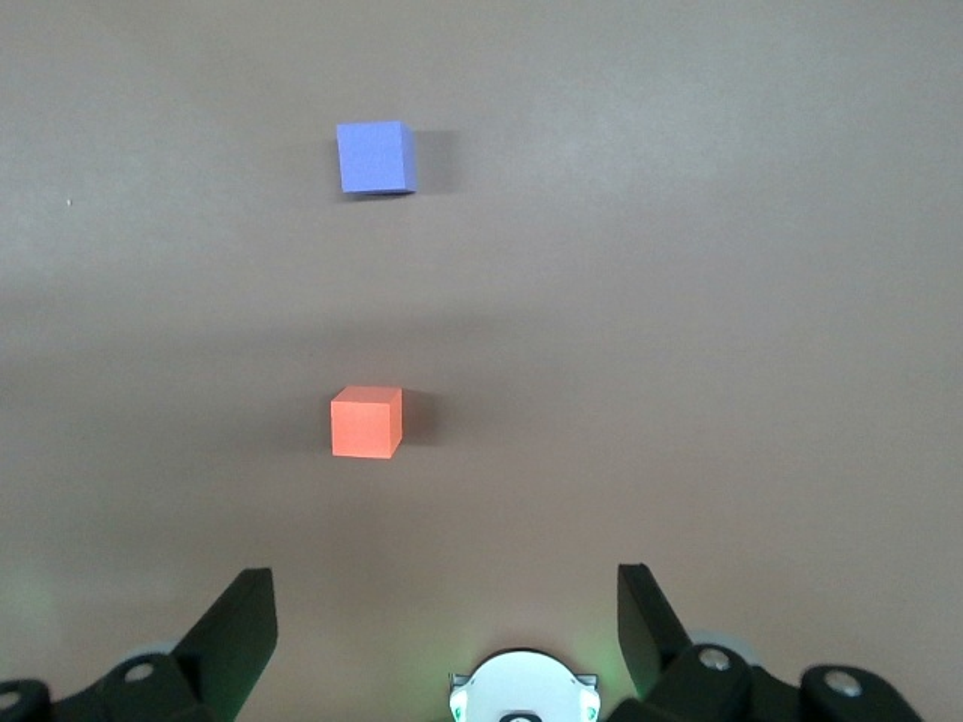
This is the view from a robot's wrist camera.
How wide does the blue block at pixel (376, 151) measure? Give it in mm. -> 69
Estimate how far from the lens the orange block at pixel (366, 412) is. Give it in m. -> 0.600
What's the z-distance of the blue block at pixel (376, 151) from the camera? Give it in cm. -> 53.4
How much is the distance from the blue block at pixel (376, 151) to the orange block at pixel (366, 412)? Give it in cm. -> 25.6
